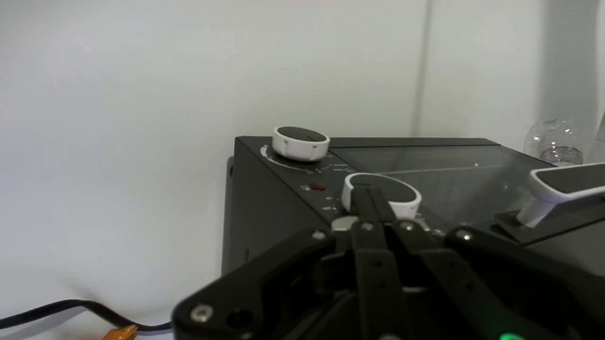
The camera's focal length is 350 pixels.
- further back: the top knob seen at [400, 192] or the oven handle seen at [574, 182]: oven handle
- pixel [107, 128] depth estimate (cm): 24.4
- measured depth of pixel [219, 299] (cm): 9.0
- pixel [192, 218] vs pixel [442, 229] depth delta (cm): 10.1
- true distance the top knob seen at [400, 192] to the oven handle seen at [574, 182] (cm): 11.7
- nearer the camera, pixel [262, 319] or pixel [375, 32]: pixel [262, 319]
